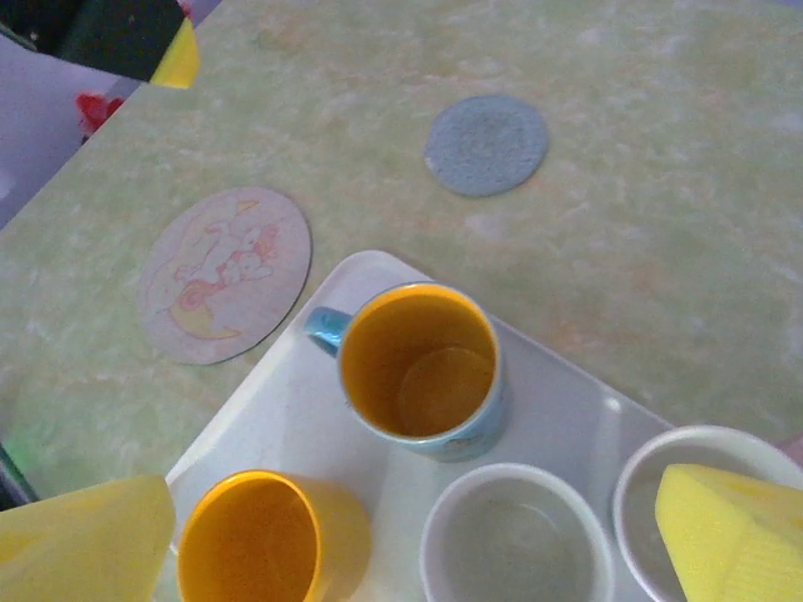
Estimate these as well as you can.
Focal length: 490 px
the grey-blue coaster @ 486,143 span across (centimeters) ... 10.6
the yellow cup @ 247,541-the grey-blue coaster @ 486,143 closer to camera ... yellow cup
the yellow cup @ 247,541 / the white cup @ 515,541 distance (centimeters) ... 16.7
